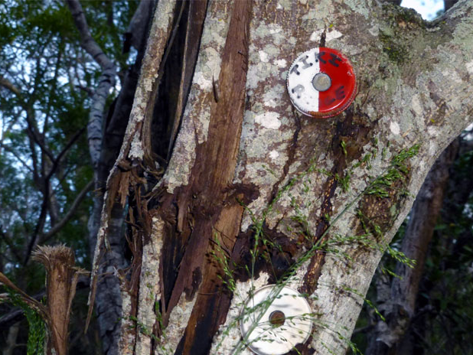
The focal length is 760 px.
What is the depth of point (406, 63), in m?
0.771
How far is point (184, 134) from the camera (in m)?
0.752
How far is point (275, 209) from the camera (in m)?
0.740
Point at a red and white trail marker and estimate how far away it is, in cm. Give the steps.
Position in the image: (321, 83)
Opposite edges: (318, 47), (324, 117)
Apparent size = sqrt((324 - 318)^2 + (117 - 47)^2) = 70 px
True size: about 6.9 cm
Distance from the camera = focal length * true size / apparent size = 760 * 6.9 / 70 = 74.9 cm
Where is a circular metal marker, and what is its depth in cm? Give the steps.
Position in the image: (275, 320)
Opposite edges: (246, 343), (304, 298)
Apparent size = sqrt((304 - 246)^2 + (343 - 298)^2) = 73 px
True size: about 6.9 cm
Distance from the camera = focal length * true size / apparent size = 760 * 6.9 / 73 = 71.8 cm
